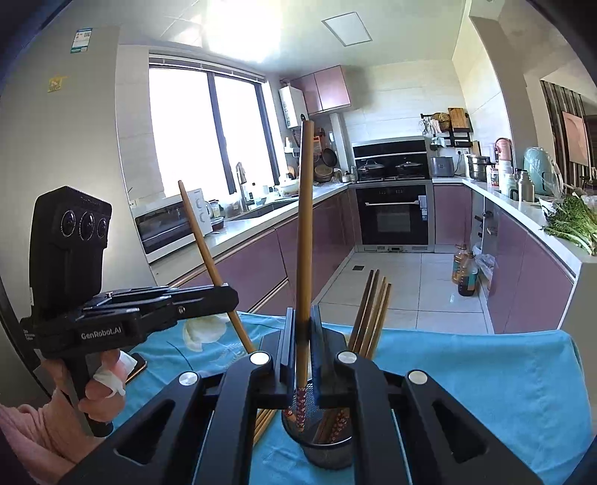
> Estimate depth: pixel column 333, row 193.
1.97 m
> Check which of pixel column 229, row 353 and pixel column 457, row 169 is farther from the camera.
pixel column 457, row 169
> Estimate how far from the lens pixel column 311, row 116 is.
2.45 m
> Pixel column 192, row 108: more than 2.1 m from the lens or not?
nope
